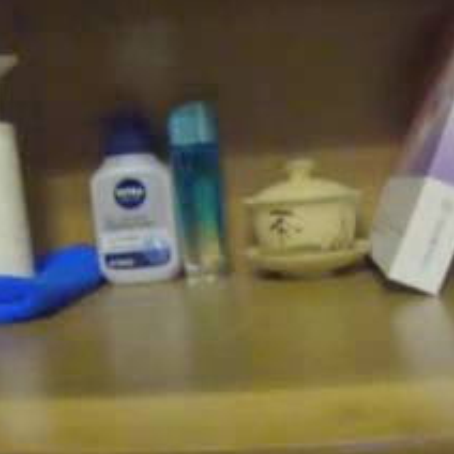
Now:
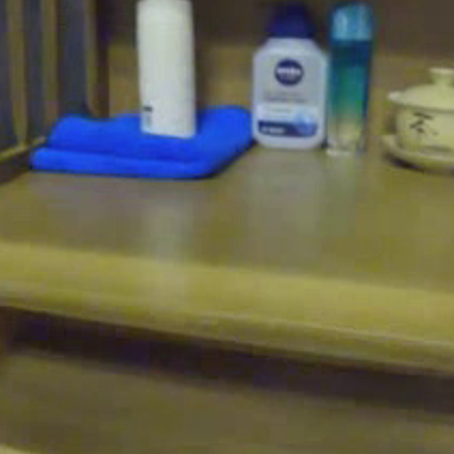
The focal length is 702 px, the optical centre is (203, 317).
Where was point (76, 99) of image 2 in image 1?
out of view
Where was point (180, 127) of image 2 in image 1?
[16, 268]
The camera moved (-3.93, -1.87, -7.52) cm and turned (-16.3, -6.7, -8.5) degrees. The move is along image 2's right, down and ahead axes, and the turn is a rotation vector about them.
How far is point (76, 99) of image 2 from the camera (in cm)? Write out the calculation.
Same point in image 1: out of view, so can't triangulate
Depth ≈ 57.2 cm
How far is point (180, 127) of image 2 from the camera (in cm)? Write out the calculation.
Same point in image 1: (16, 268)
Lens distortion: too large to triangulate
Depth ≈ 52.1 cm
